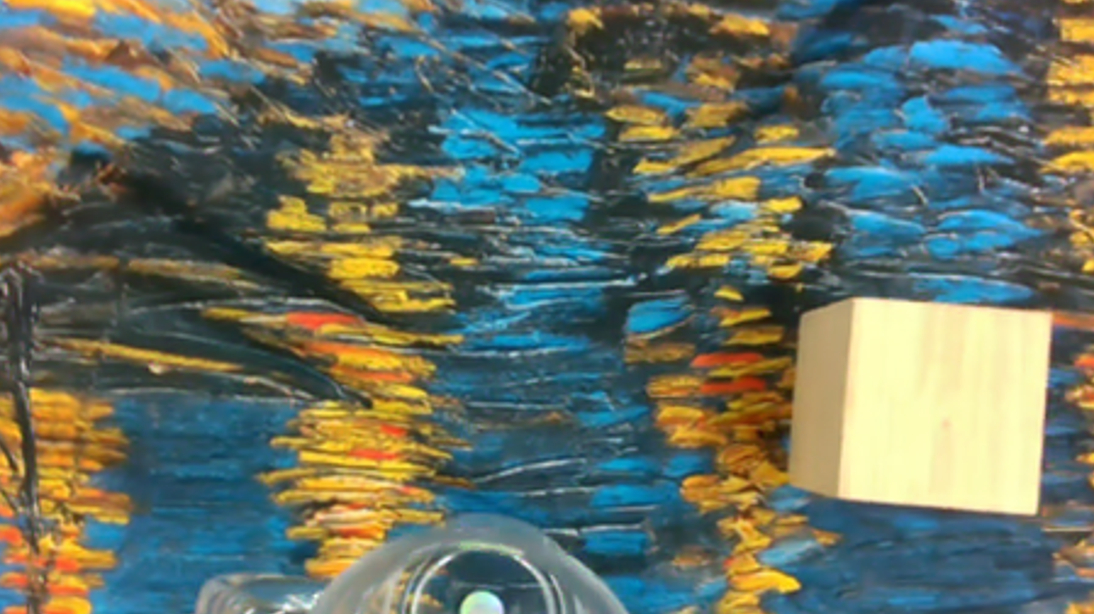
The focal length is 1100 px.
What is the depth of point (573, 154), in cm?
39.0
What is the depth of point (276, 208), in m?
0.391
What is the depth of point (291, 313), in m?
0.388
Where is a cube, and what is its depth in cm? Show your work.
Position in the image: (922, 376)
Edge pixels: (796, 395), (1044, 413)
Size in pixels = √((1044 − 796)² + (413 − 395)²) = 249 px
Physical size ≈ 7.5 cm
Depth = focal length × physical size / size in pixels = 1100 × 7.5 / 249 = 33.1 cm
